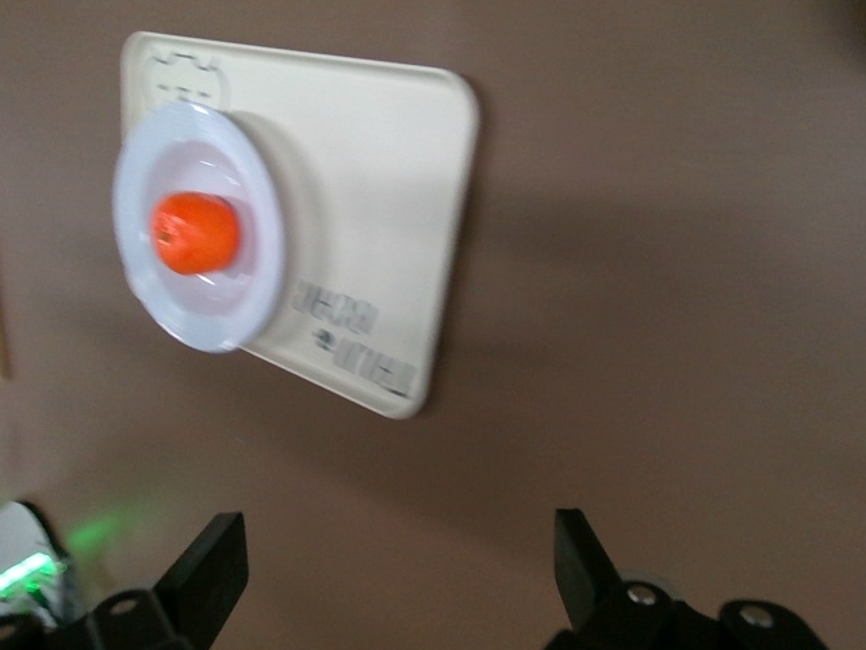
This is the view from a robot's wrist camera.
Operator: How far up or down in the gripper frame must the TCP shift to be aligned with the orange (inches)?
Robot: 4.5 up
Operator: Must the end effector translate rightward to align with the orange? Answer yes or no.
Robot: no
Operator: What's the remaining forward stroke to the orange (inches)? Just the number.
Robot: 11.7
